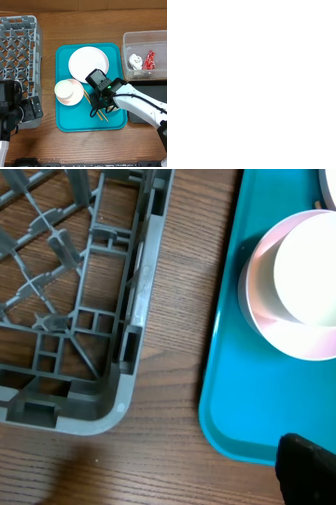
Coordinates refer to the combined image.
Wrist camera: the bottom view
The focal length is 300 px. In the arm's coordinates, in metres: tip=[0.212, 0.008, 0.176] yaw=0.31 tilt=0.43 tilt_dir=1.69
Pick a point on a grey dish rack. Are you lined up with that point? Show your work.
Grey dish rack: at (3, 281)
Spot straight below the gripper: (118, 391)
Error right in the picture ≈ -0.100 m
Error up in the picture ≈ 0.077 m
Picture right, in the arm's axes = (cos(yaw), sin(yaw)) = (cos(0.31), sin(0.31)) = (0.952, 0.305)
Picture up, in the arm's axes = (-sin(yaw), cos(yaw)) = (-0.305, 0.952)
Move = error right * picture right + error up * picture up = -0.100 * (0.952, 0.305) + 0.077 * (-0.305, 0.952) = (-0.119, 0.043) m
Goal = tip + move = (0.212, 0.008) + (-0.119, 0.043) = (0.093, 0.051) m
Length of the move = sqrt((-0.119)^2 + 0.043^2) = 0.127 m
Lined up (within 0.02 m)? 0.127 >= 0.02, so no
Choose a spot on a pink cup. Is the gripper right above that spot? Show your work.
Pink cup: at (301, 342)
Spot straight below the gripper: (118, 391)
Error right in the picture ≈ 0.142 m
Error up in the picture ≈ 0.027 m
Picture right, in the arm's axes = (cos(yaw), sin(yaw)) = (cos(0.31), sin(0.31)) = (0.952, 0.305)
Picture up, in the arm's axes = (-sin(yaw), cos(yaw)) = (-0.305, 0.952)
Move = error right * picture right + error up * picture up = 0.142 * (0.952, 0.305) + 0.027 * (-0.305, 0.952) = (0.127, 0.069) m
Goal = tip + move = (0.212, 0.008) + (0.127, 0.069) = (0.339, 0.077) m
Length of the move = sqrt(0.127^2 + 0.069^2) = 0.145 m
Lined up (within 0.02 m)? 0.145 >= 0.02, so no
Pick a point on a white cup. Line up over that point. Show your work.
White cup: at (329, 266)
Spot straight below the gripper: (118, 391)
Error right in the picture ≈ 0.136 m
Error up in the picture ≈ 0.078 m
Picture right, in the arm's axes = (cos(yaw), sin(yaw)) = (cos(0.31), sin(0.31)) = (0.952, 0.305)
Picture up, in the arm's axes = (-sin(yaw), cos(yaw)) = (-0.305, 0.952)
Move = error right * picture right + error up * picture up = 0.136 * (0.952, 0.305) + 0.078 * (-0.305, 0.952) = (0.106, 0.116) m
Goal = tip + move = (0.212, 0.008) + (0.106, 0.116) = (0.318, 0.124) m
Length of the move = sqrt(0.106^2 + 0.116^2) = 0.157 m
Lined up before the move (within 0.02 m)? 0.157 >= 0.02, so no
